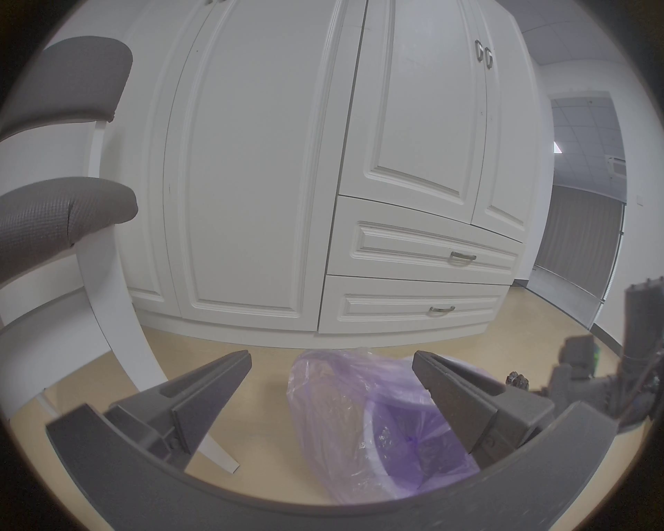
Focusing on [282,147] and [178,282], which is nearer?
[282,147]

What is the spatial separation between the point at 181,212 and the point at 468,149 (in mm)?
729

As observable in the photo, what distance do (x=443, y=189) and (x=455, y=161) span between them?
3.38 inches

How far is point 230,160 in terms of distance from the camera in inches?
11.84

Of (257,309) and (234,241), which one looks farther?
(257,309)

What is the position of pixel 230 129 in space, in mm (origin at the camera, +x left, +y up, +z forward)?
(203, 276, 276)

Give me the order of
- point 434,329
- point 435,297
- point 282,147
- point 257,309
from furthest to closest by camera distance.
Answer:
point 434,329, point 435,297, point 257,309, point 282,147

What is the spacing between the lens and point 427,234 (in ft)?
1.38

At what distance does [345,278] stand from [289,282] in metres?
0.14

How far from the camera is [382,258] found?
430mm

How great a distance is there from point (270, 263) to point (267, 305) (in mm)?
115

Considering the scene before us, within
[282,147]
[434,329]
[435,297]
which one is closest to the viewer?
[282,147]

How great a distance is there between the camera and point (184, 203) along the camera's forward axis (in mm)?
314

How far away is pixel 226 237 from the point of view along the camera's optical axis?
0.36m

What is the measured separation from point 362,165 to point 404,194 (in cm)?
11.8

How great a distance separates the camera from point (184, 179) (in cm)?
29.5

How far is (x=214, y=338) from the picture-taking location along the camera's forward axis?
0.46m

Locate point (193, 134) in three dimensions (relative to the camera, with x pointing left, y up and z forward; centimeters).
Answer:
(29.0, 27.8, 26.2)

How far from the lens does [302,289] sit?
16.96 inches

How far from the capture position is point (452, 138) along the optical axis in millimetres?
335

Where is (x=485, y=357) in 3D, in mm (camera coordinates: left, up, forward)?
(-611, -362, 519)

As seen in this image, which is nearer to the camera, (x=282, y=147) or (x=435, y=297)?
(x=282, y=147)

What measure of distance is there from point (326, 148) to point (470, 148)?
0.39 meters
